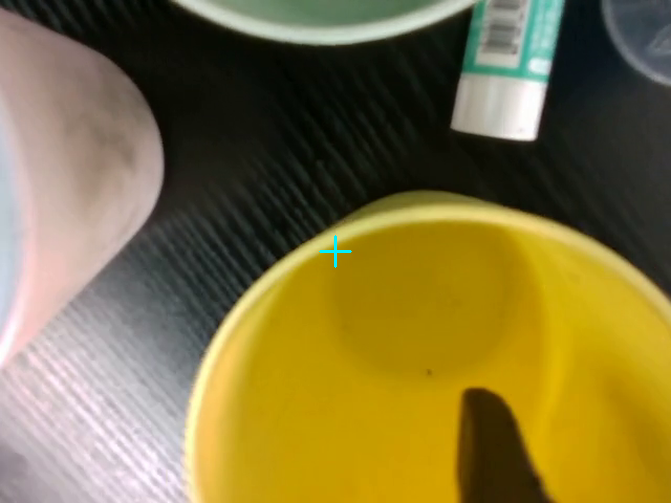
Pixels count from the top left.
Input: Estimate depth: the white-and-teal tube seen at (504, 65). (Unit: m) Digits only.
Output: 0.156
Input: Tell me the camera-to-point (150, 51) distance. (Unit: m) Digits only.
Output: 0.168
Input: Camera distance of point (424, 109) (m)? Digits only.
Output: 0.166
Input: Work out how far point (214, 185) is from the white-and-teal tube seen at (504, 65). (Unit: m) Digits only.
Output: 0.083
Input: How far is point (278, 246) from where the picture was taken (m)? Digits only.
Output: 0.181
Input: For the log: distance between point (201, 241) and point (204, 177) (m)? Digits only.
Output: 0.019
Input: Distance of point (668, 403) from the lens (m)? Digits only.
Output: 0.109
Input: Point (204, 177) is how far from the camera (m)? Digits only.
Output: 0.177
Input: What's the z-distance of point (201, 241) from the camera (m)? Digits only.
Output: 0.184
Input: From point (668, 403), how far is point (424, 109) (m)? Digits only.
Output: 0.092
